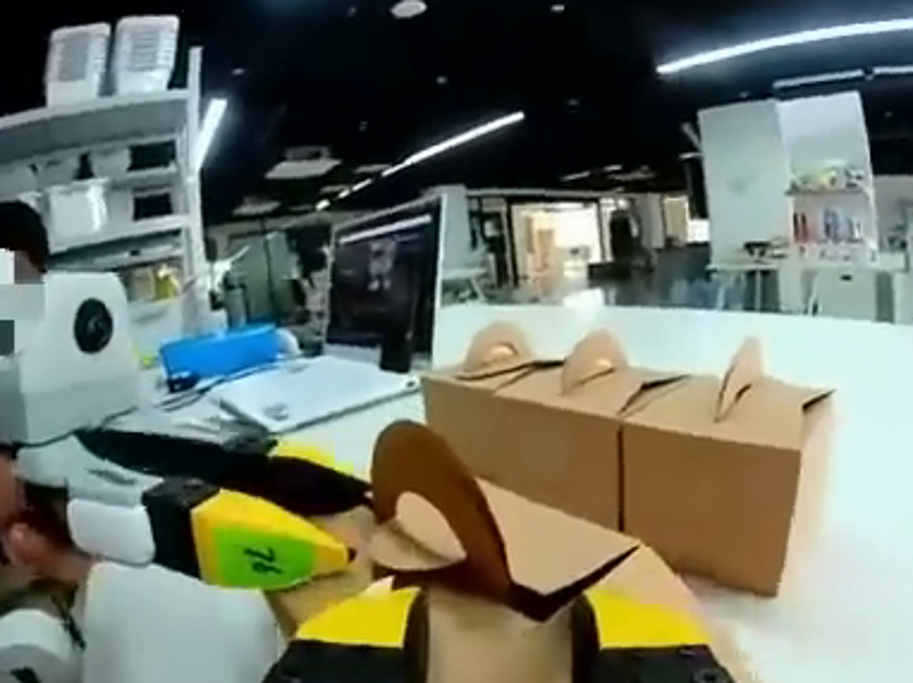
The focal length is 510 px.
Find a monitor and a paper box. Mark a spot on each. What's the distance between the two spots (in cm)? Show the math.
Monitor: at (383, 278), depth ≈ 76.7 cm
Paper box: at (722, 469), depth ≈ 21.4 cm
Gap across the image ≈ 33.5 cm
Depth gap = 76.7 - 21.4 = 55.3 cm
Straight-line distance = √(gap across the image² + depth gap²) = √(33.5² + 55.3²) = 64.7 cm
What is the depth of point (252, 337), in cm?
99.0
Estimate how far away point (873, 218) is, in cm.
285.1
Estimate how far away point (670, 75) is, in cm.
383.1
